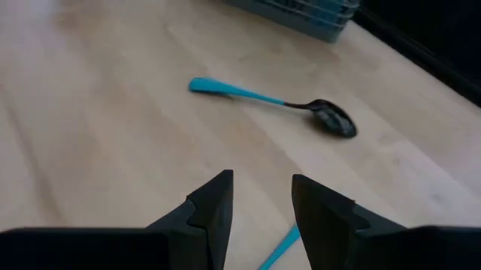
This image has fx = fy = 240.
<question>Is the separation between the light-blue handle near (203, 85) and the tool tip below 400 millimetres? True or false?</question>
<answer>True.</answer>
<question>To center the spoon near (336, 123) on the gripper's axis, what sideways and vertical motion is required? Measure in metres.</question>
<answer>right by 0.093, down by 0.025</answer>
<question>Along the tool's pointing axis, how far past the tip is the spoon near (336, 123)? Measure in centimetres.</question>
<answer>16.0</answer>
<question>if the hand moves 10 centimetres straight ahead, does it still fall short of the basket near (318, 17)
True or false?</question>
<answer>True.</answer>
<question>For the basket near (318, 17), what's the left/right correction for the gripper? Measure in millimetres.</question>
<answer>right by 100</answer>
